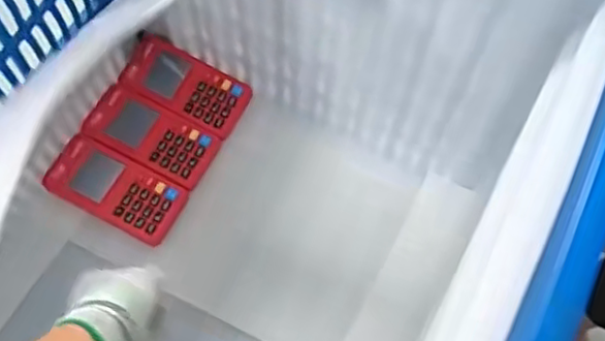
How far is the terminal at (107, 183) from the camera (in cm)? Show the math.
Opposite edges: (56, 158), (174, 221)
Actual size ≈ 14.0 cm
Apparent size = √((174 − 56)² + (221 − 158)²) = 134 px
Focal length ≈ 680 px
Distance from the camera = focal length × actual size ÷ apparent size = 680 × 14.0 ÷ 134 = 71.0 cm
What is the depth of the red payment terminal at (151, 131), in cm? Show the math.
Opposite edges: (95, 106), (208, 167)
Actual size ≈ 13.9 cm
Apparent size = √((208 − 95)² + (167 − 106)²) = 128 px
Distance from the camera = focal length × actual size ÷ apparent size = 680 × 13.9 ÷ 128 = 73.8 cm
